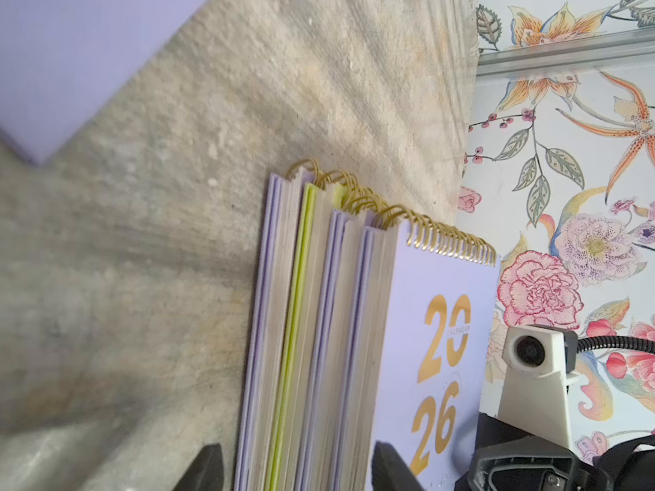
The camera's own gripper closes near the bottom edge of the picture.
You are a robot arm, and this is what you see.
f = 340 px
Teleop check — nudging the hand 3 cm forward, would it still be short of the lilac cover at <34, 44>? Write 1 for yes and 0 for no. 0
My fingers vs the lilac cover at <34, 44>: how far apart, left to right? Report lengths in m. left 0.05
